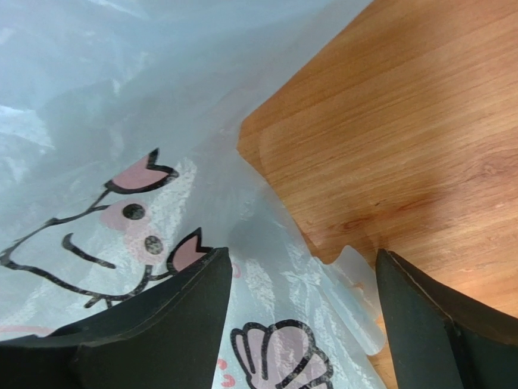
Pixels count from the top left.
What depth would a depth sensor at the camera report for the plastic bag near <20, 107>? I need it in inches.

Approx. 5.4 in

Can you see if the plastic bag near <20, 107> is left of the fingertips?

Yes

